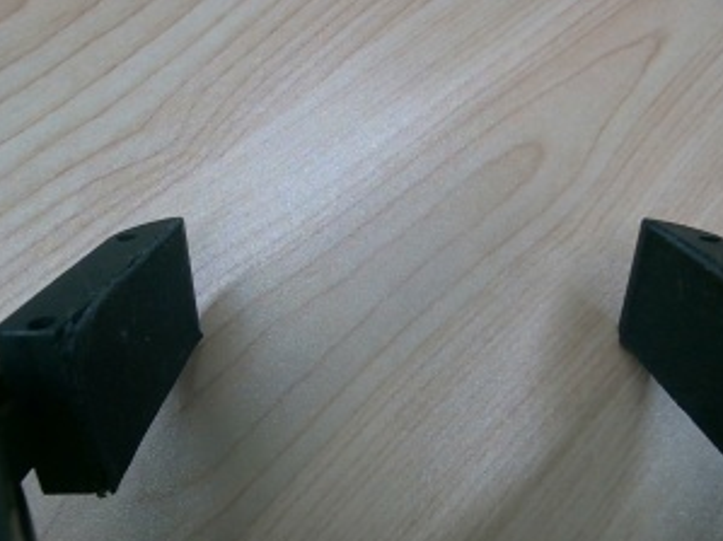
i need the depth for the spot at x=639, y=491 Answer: ~8.7 centimeters
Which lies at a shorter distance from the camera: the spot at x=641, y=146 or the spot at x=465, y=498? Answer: The spot at x=465, y=498
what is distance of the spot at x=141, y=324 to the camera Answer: ~7.0 centimeters
